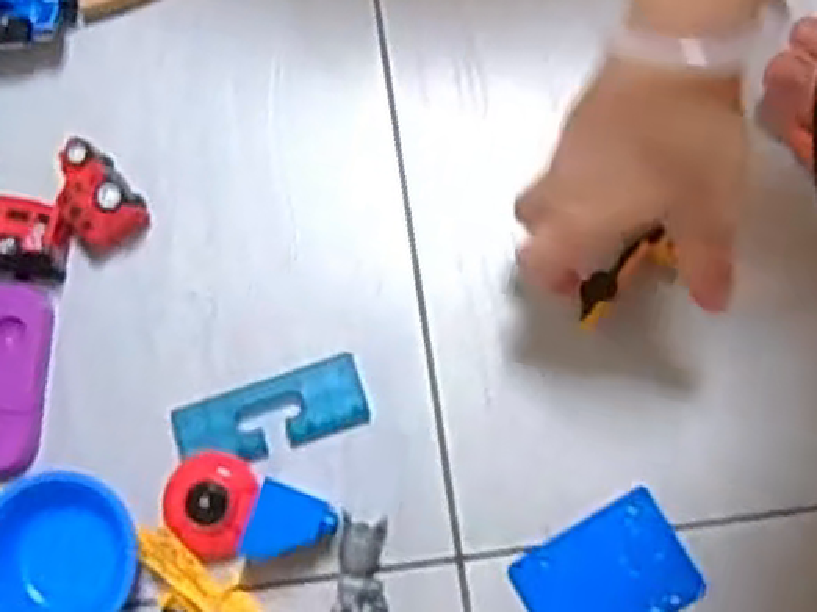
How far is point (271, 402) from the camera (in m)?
0.513
